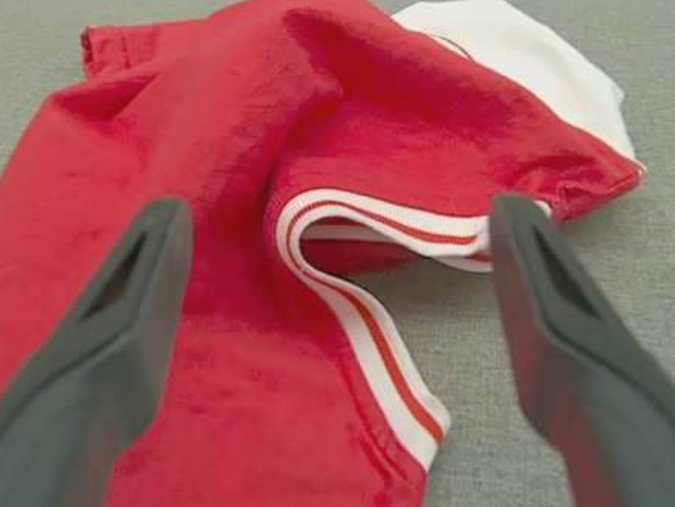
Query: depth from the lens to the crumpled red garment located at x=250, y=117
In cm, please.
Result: About 21.9 cm.
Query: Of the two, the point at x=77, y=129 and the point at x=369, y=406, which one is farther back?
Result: The point at x=77, y=129.
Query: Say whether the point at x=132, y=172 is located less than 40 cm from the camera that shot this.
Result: Yes.
